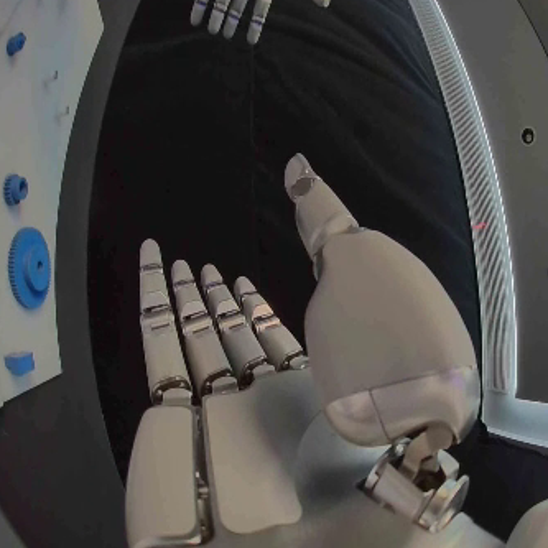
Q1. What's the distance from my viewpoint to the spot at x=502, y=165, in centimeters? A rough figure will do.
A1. 74cm

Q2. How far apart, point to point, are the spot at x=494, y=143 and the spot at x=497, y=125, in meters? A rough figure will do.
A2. 0.10m

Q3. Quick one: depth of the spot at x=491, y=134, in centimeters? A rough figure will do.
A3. 76cm

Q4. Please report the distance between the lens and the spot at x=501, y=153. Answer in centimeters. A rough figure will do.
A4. 73cm

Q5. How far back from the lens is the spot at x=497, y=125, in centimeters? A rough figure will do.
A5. 72cm

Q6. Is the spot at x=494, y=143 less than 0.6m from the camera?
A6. no

